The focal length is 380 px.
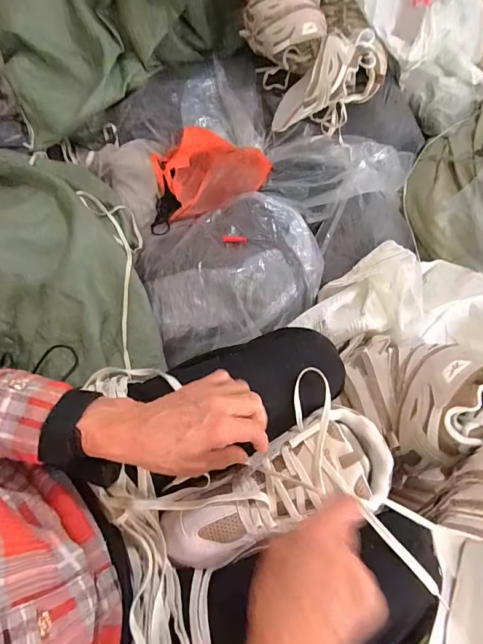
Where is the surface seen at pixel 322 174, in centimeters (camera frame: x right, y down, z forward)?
(19.3, -34.9, 89.1)

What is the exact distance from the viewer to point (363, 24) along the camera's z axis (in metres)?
0.814

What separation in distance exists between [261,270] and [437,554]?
518 millimetres

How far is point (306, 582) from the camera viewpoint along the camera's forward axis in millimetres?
243

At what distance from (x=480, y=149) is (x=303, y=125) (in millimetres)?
434

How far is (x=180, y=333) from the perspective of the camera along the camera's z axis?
69.9 centimetres

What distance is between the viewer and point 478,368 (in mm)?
406

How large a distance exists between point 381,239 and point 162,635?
776mm

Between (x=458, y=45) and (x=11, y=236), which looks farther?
(x=458, y=45)

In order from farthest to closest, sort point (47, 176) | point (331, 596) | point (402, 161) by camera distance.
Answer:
point (402, 161)
point (47, 176)
point (331, 596)

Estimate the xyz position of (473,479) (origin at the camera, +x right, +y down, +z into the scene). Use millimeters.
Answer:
(239, 162, 380)

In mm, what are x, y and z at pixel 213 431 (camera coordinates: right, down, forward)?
(-22, 89, 310)

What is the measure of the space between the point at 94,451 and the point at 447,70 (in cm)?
124.4

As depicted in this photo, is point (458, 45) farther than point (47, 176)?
Yes

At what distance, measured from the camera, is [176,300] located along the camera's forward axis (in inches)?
27.72

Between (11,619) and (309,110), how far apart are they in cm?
91.9

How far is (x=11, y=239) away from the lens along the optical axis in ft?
2.385

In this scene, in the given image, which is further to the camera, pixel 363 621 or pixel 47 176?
pixel 47 176

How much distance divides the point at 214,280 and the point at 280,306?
0.470 feet

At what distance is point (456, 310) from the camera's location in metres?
0.750

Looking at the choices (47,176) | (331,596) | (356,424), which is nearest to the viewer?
(331,596)

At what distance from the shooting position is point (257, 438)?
13.43 inches

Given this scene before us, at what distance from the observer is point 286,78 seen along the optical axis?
3.024 ft
